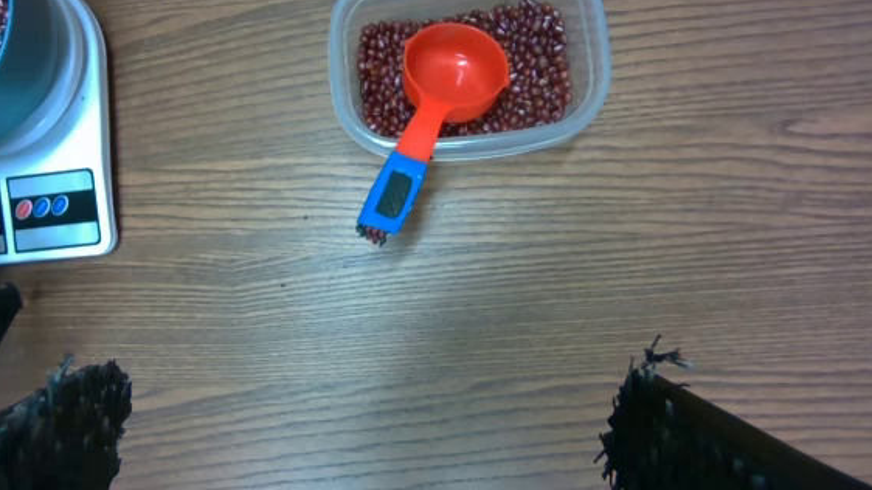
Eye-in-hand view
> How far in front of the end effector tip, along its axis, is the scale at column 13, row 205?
10.3 inches
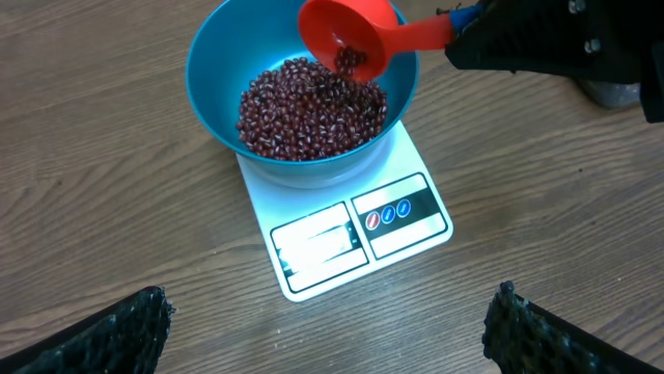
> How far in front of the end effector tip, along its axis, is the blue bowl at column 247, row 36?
9.6 inches
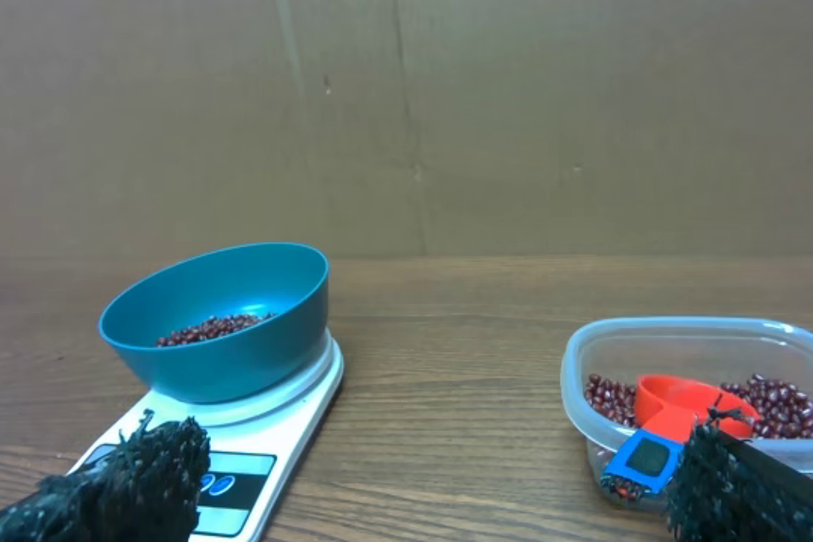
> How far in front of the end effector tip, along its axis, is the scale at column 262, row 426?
7.8 inches
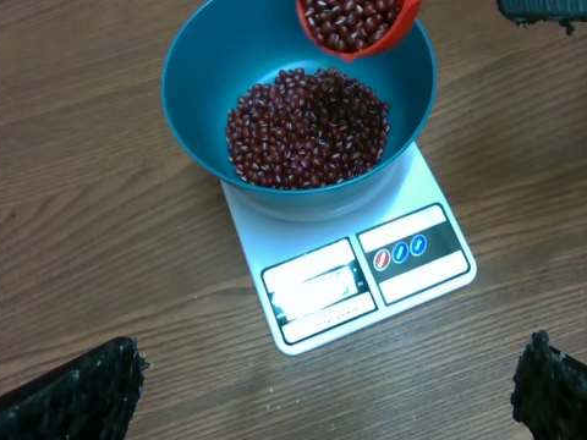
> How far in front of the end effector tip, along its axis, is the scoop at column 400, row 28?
5.6 inches
